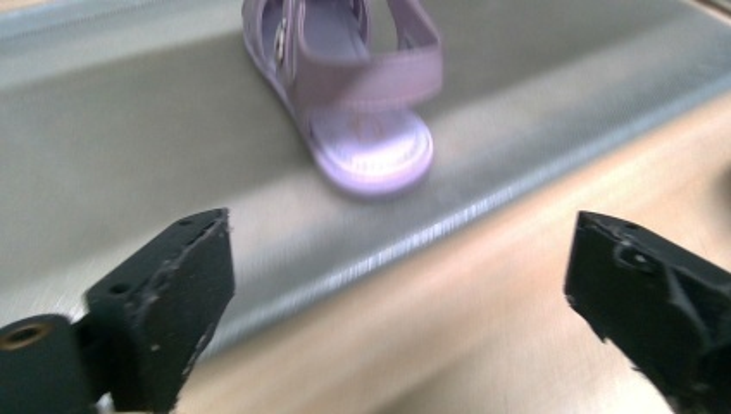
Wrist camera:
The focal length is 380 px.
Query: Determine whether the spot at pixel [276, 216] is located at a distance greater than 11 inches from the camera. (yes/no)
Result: no
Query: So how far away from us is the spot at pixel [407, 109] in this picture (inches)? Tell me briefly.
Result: Roughly 7.0 inches.
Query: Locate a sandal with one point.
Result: [349, 81]
